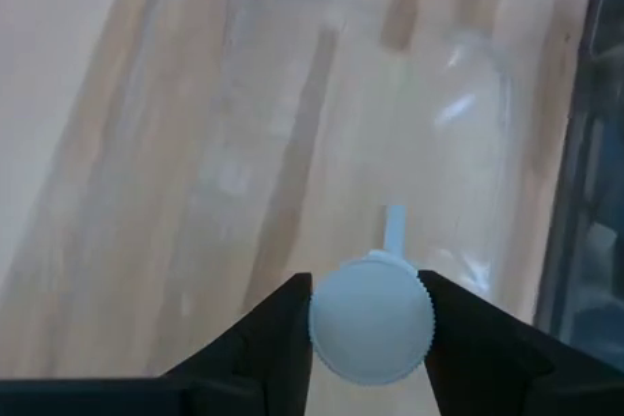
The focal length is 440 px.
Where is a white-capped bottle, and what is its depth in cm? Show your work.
Pixel: (371, 320)
Edges: (309, 318), (422, 285)
Size in the image = sqrt((422 - 309)**2 + (318 - 285)**2) = 118 px
Actual size ~ 2.3 cm
Distance = focal length * actual size / size in the image = 440 * 2.3 / 118 = 8.6 cm
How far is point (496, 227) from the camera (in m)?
0.22
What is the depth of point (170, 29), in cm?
19.6
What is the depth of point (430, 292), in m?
0.09
